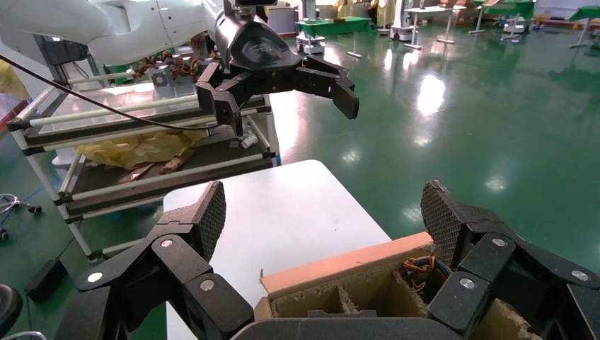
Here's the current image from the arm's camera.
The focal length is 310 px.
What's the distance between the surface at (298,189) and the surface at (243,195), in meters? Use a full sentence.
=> The surface at (298,189) and the surface at (243,195) are 0.174 m apart.
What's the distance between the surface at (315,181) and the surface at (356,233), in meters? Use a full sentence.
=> The surface at (315,181) and the surface at (356,233) are 0.256 m apart.
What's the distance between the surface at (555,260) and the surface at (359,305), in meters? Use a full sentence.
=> The surface at (555,260) and the surface at (359,305) are 0.398 m apart.
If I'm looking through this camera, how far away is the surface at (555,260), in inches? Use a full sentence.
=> The surface at (555,260) is at a depth of 3.6 in.
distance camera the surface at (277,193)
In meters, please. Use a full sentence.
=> The distance from the camera to the surface at (277,193) is 0.958 m.
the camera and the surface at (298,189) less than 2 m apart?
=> yes
